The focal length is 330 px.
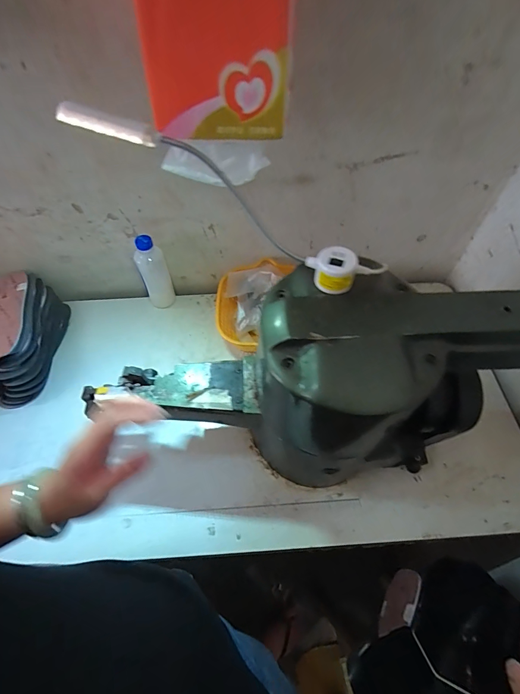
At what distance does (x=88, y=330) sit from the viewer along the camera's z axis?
2.424ft

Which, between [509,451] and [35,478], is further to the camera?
[509,451]

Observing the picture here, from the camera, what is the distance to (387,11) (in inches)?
16.14

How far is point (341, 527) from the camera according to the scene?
52.9cm

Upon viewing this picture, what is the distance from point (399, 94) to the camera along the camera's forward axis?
497 millimetres

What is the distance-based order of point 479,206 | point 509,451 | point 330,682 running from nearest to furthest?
point 509,451 < point 479,206 < point 330,682

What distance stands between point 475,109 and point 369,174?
0.17 m

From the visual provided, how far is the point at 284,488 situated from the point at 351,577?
715 millimetres

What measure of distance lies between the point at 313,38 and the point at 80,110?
12.33 inches

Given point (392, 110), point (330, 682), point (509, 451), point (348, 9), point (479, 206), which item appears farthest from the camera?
point (330, 682)

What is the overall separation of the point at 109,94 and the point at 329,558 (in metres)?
1.32

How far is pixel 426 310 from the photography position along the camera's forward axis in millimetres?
344

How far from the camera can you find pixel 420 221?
68.2 centimetres

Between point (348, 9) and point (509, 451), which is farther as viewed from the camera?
point (509, 451)

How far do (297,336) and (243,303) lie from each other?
0.40 m

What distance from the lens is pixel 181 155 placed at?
0.41m

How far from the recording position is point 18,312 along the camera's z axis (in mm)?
628

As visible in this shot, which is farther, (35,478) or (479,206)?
(479,206)

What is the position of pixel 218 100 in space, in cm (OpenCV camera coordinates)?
(-4.5, -26.9, 36.1)

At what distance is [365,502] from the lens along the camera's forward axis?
549 mm

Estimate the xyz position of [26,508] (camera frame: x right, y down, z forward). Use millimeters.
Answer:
(-229, 158, 324)

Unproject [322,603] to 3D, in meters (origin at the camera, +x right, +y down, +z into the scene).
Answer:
(0.195, 0.805, 1.037)

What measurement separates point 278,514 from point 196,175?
0.52 meters
